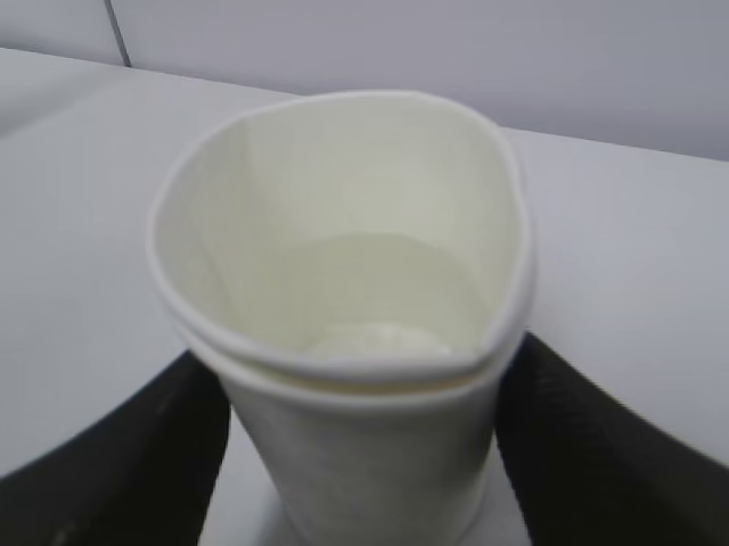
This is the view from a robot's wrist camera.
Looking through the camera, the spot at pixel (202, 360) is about 0.11 meters away.
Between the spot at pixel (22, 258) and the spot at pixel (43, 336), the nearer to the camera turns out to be the spot at pixel (43, 336).
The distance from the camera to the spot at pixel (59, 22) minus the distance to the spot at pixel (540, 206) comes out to 0.19 meters.
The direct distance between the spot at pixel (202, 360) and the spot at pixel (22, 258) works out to 0.18 meters.
